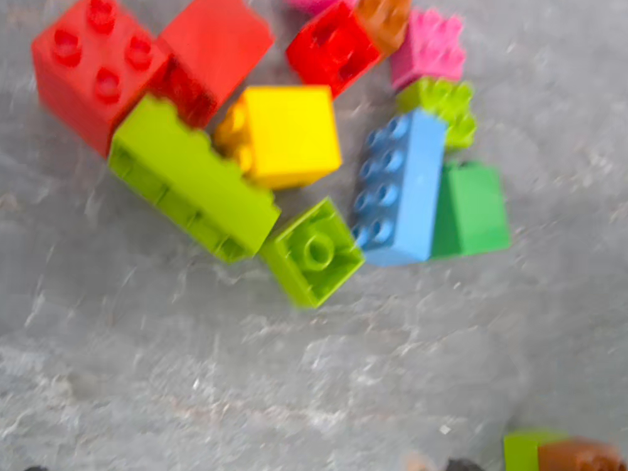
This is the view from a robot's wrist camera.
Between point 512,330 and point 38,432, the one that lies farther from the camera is point 512,330.
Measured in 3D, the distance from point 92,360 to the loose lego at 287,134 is 112 millimetres.
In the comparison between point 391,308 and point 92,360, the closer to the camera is point 92,360.
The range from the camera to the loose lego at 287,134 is 169 millimetres.
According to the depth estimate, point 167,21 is 183 millimetres from the camera.
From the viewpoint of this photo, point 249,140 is 163 millimetres away.
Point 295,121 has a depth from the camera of 172 millimetres.
